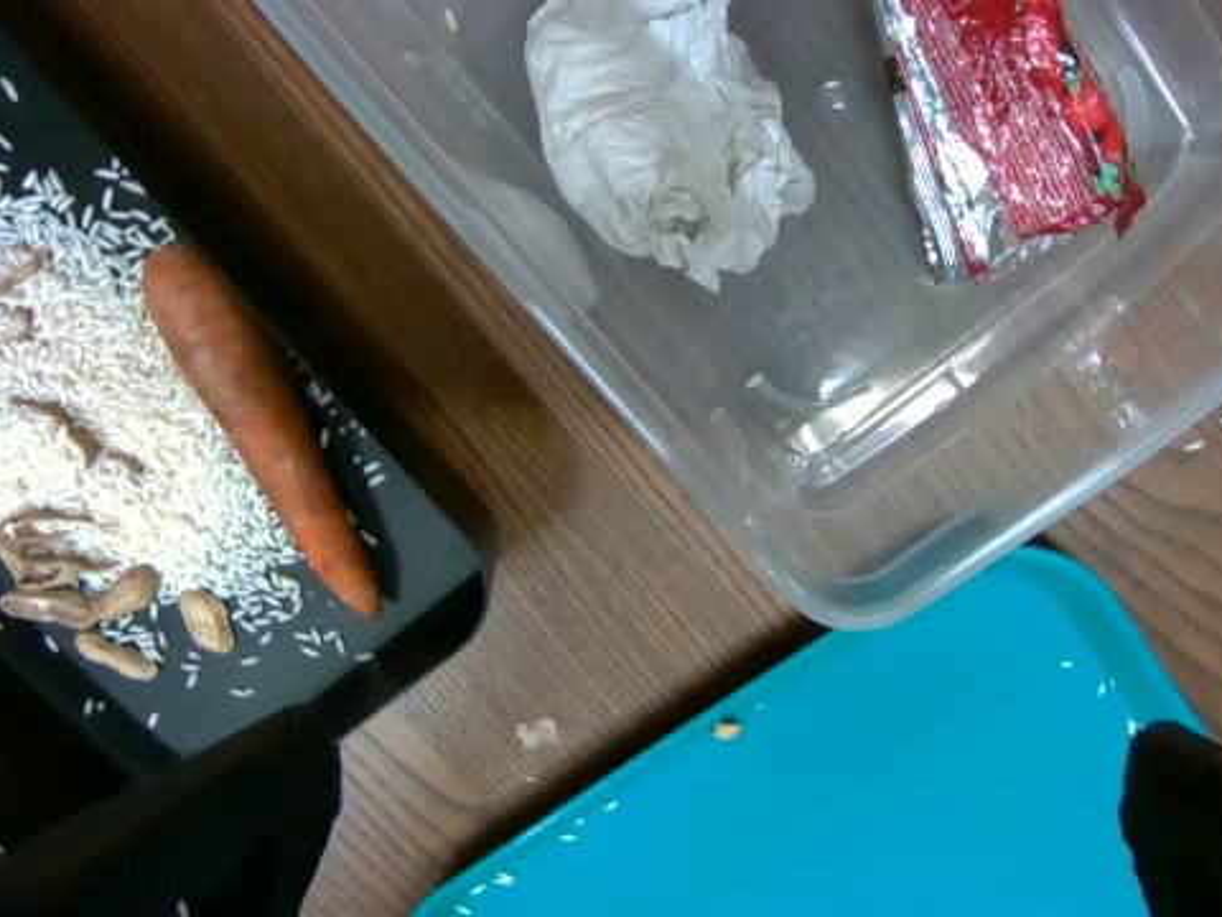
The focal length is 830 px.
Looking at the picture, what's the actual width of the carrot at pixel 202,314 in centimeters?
2.1

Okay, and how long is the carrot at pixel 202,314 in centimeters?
12.7

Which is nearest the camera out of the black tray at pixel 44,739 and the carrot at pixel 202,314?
carrot

